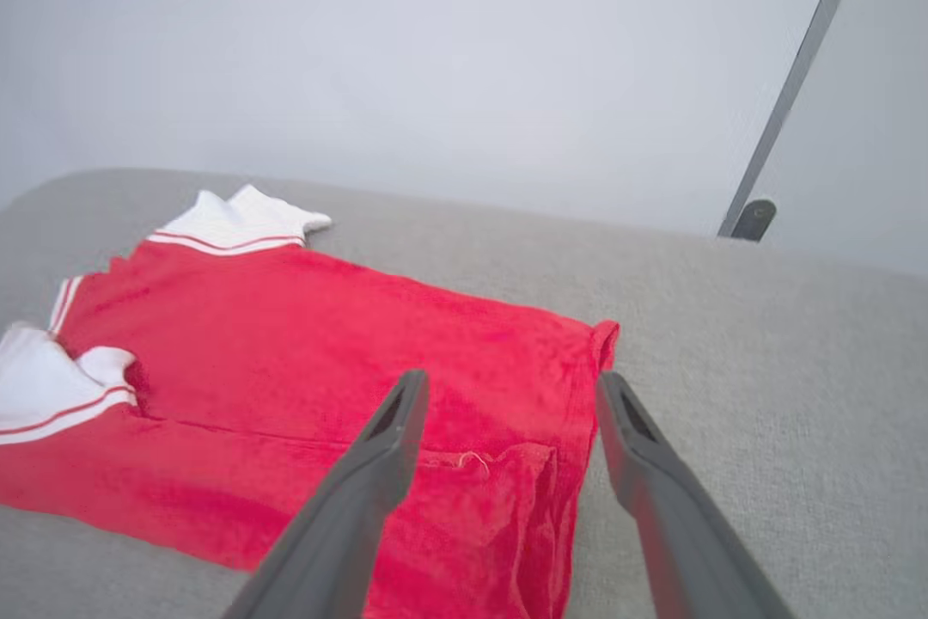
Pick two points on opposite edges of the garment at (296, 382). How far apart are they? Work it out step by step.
Physical size ≈ 22.4 cm
Endpoints: (242, 569), (333, 258)
Apparent size = √((333 - 242)² + (569 - 258)²) = 324 px
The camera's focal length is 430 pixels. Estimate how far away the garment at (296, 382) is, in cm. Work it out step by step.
Distance = focal length · physical size / apparent size = 430 · 22.4 / 324 = 29.7 cm
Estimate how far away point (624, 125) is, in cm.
54.4
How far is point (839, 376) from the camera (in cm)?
29.5
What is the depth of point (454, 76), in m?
0.552
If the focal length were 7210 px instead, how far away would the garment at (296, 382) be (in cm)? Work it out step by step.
Distance = focal length · physical size / apparent size = 7210 · 22.4 / 324 = 498.5 cm
